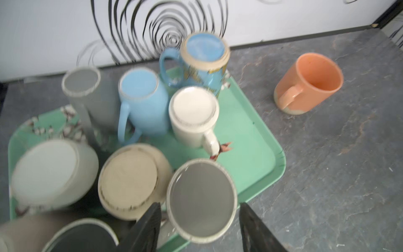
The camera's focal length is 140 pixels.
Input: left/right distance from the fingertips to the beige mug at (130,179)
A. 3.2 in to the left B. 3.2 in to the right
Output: A
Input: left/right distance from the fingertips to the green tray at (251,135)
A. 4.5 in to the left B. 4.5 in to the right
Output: B
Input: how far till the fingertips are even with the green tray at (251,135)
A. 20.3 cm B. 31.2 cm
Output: A
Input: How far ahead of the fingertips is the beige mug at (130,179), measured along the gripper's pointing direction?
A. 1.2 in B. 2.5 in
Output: B
